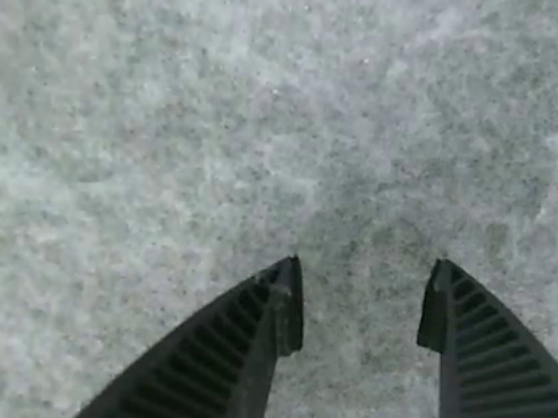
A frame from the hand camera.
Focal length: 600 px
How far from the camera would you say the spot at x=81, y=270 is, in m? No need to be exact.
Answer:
About 0.13 metres from the camera.
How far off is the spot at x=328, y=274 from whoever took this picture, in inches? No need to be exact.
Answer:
That's 5 inches.
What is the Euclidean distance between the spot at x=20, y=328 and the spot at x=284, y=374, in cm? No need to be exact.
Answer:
My estimate is 6 centimetres.
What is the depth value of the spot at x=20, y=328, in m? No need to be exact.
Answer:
The spot at x=20, y=328 sits about 0.13 metres away.
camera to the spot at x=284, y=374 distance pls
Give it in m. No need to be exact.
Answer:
Looks like 0.14 metres.
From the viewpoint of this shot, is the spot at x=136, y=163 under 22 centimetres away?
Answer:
Yes
